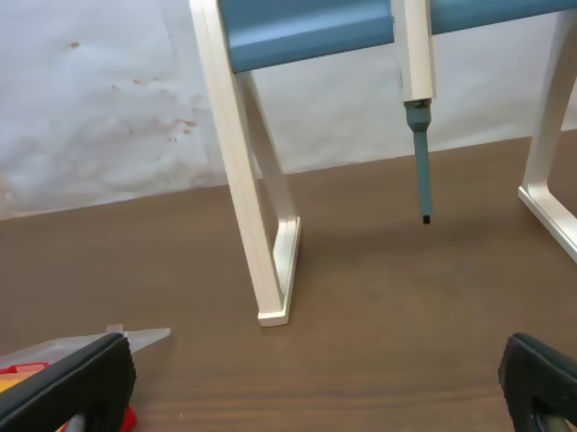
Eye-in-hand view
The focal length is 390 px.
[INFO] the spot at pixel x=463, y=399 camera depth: 25 cm
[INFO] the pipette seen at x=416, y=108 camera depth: 27 cm
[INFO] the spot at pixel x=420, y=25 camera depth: 26 cm
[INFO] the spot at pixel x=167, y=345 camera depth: 37 cm
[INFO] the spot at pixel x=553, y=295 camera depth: 31 cm
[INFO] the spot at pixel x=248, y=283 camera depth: 42 cm
